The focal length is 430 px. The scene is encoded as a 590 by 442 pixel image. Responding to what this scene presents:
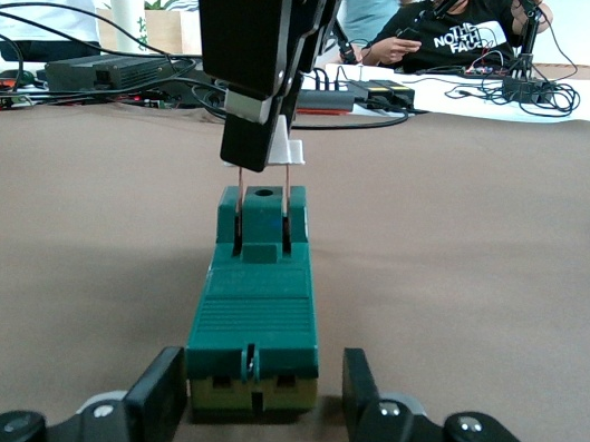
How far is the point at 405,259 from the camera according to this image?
0.252 meters

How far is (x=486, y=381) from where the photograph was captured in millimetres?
166

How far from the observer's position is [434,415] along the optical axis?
150mm

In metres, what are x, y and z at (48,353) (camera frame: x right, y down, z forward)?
(-0.100, 0.054, 0.175)

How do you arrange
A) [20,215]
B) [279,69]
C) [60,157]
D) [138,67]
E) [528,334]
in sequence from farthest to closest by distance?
[138,67] > [60,157] > [20,215] > [528,334] > [279,69]

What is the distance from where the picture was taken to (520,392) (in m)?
0.161

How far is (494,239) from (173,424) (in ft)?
0.735

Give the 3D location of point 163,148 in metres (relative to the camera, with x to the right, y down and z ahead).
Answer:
(-0.137, -0.075, 0.450)

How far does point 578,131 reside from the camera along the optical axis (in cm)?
57.7

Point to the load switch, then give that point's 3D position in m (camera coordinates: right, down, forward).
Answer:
(253, 321), at (-0.014, 0.035, 0.150)

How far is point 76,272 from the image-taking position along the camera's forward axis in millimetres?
231

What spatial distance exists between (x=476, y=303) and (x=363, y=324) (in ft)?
0.203

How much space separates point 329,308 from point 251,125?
3.66 inches

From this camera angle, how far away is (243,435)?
5.58 inches

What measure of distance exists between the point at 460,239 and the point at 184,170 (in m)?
0.241

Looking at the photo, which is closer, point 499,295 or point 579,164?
point 499,295

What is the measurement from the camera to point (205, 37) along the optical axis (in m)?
0.155

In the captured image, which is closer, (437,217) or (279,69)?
(279,69)
